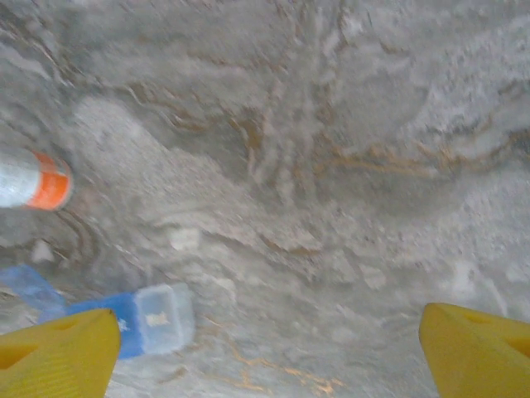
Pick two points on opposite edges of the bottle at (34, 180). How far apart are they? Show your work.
True size ≈ 4.1 cm
Endpoints: (33, 207), (36, 152)
Size in pixels = √((36 - 33)² + (207 - 152)²) = 55 px
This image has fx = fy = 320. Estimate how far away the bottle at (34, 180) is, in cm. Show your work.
Distance from the camera = focal length · true size / size in pixels = 320 · 4.1 / 55 = 23.9 cm
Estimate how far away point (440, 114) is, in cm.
18.4
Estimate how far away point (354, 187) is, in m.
0.194
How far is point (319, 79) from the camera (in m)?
0.207
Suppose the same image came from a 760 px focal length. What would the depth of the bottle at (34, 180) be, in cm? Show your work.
Distance from the camera = focal length · true size / size in pixels = 760 · 4.1 / 55 = 56.7 cm
